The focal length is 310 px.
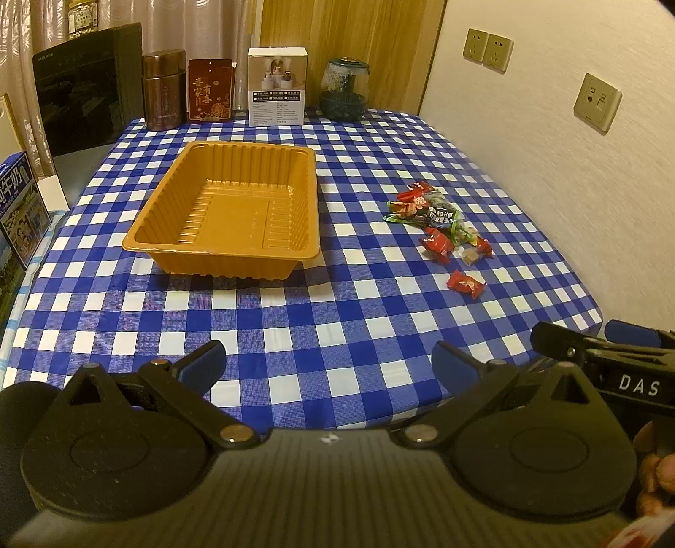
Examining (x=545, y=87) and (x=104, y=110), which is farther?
(x=104, y=110)

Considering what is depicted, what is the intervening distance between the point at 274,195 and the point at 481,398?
470 mm

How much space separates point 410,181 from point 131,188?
0.519 meters

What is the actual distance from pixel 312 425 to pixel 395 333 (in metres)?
0.137

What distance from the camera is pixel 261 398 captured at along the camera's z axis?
0.262 m

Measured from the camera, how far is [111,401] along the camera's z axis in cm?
6.1

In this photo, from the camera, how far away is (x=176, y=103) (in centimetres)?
62.0

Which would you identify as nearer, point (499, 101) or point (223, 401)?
point (223, 401)

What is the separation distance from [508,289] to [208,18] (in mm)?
1665

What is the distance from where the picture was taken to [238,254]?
30.1 cm

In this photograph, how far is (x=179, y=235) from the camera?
400 millimetres

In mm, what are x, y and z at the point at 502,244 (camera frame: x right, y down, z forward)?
(297, -37, 479)

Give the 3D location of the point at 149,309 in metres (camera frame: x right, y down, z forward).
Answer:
(-0.199, 0.048, 0.308)

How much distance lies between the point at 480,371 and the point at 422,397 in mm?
215

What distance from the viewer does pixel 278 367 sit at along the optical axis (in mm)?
288

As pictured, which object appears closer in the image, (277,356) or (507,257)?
(277,356)

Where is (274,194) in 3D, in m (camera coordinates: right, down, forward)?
(-0.089, -0.116, 0.498)

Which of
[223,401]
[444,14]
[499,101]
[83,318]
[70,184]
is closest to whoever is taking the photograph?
[223,401]

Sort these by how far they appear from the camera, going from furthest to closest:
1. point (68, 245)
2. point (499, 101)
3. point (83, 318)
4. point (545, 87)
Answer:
point (499, 101) → point (545, 87) → point (68, 245) → point (83, 318)

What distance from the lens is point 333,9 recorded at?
616 millimetres

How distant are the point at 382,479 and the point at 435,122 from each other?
38.16 inches

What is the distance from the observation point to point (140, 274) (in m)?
0.339

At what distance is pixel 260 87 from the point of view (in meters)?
0.627
